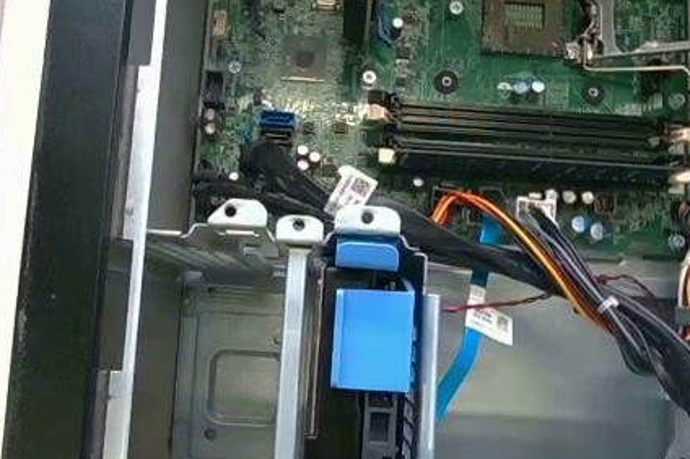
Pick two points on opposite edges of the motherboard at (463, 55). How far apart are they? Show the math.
True size ≈ 22.4 cm
Endpoints: (207, 55), (663, 55)
Size in pixels = 663 - 207 = 456 px
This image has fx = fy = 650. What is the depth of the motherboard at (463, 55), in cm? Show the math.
Depth = focal length * true size / size in pixels = 650 * 22.4 / 456 = 31.9 cm
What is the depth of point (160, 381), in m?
0.277
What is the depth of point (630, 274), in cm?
32.4
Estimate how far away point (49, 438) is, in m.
0.147
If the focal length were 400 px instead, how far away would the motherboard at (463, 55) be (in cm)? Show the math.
Depth = focal length * true size / size in pixels = 400 * 22.4 / 456 = 19.6 cm
